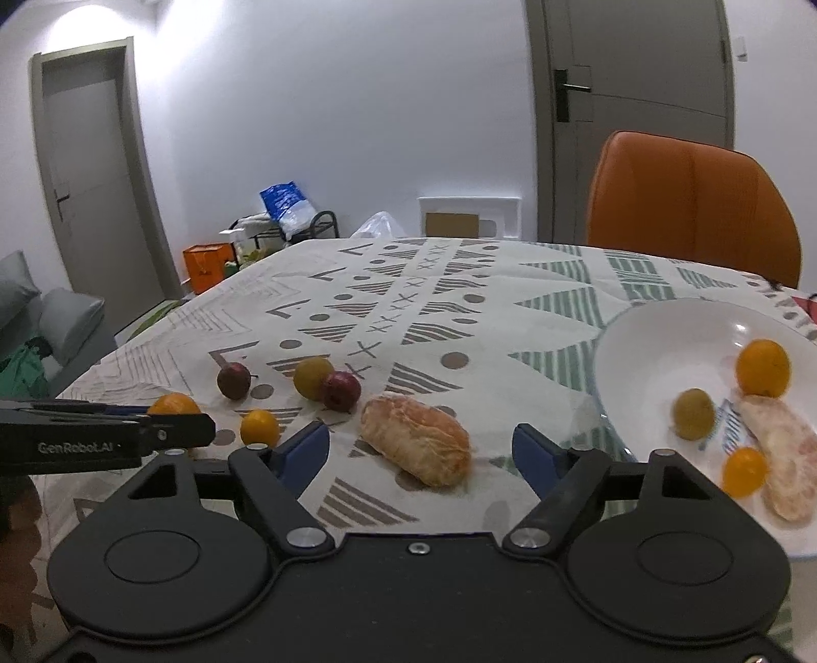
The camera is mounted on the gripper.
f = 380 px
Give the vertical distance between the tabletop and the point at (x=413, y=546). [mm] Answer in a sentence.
Its height is 93 mm.
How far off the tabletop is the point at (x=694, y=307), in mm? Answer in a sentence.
It's 34 mm up.
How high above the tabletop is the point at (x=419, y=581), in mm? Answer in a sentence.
Its height is 97 mm.
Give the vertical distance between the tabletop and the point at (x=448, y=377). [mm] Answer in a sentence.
Its height is 0 mm.
